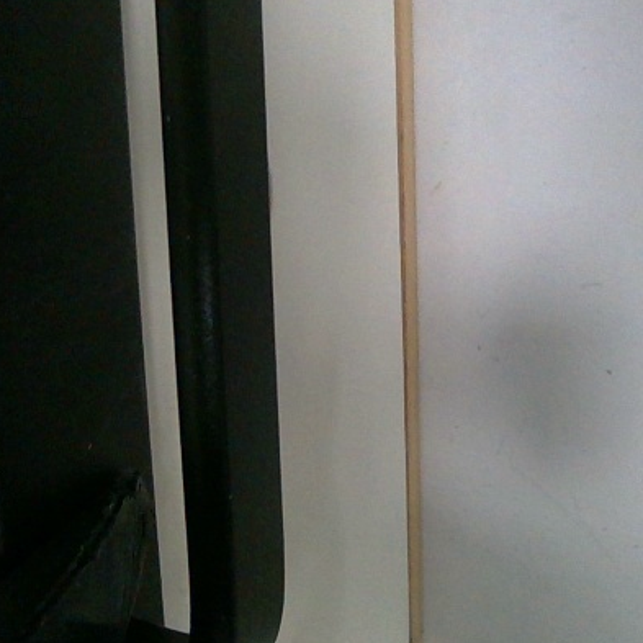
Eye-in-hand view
How far does the handle at (220, 337) sit from the gripper fingertips? A rough figure will do. Don't use digits. Answer: Four centimetres
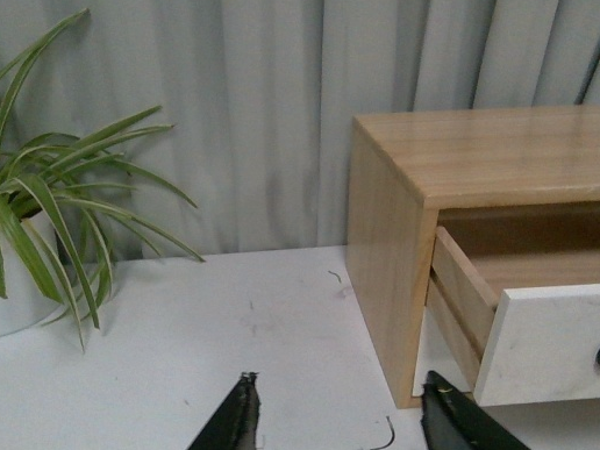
How far does the drawer at (564, 340) sit from the gripper fingertips? A rough figure will do. Don't use digits. Answer: Twenty centimetres
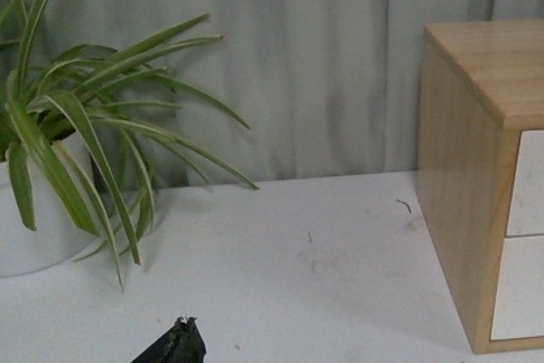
How far does the potted spider plant at (21, 165) sit from the gripper fingertips? A rough figure will do. Don't use digits. Answer: Forty-two centimetres
